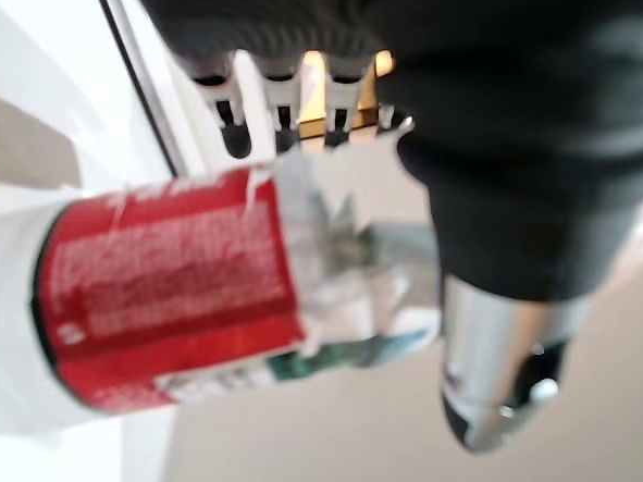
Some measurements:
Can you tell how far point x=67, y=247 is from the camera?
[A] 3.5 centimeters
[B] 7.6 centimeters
[B]
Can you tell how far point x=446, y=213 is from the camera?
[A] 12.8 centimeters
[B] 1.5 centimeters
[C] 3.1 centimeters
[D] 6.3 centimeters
[D]
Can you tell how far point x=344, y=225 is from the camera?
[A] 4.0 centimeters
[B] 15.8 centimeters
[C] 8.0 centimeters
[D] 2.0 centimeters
[C]
